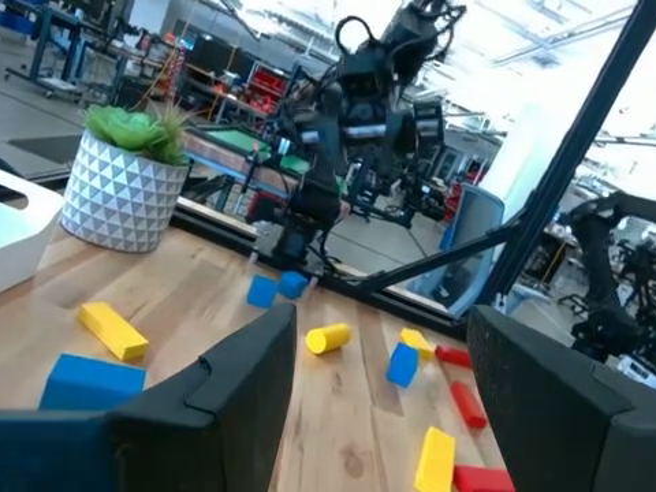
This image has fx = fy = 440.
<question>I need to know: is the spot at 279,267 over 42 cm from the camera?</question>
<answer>Yes.</answer>
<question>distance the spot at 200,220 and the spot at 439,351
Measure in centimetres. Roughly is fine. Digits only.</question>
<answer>47</answer>
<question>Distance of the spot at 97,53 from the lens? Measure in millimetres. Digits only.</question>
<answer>4832</answer>
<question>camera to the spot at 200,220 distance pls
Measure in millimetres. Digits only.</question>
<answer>797</answer>
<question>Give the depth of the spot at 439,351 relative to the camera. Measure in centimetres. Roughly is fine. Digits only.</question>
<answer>70</answer>
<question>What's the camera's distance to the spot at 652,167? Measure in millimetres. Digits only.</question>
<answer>4462</answer>
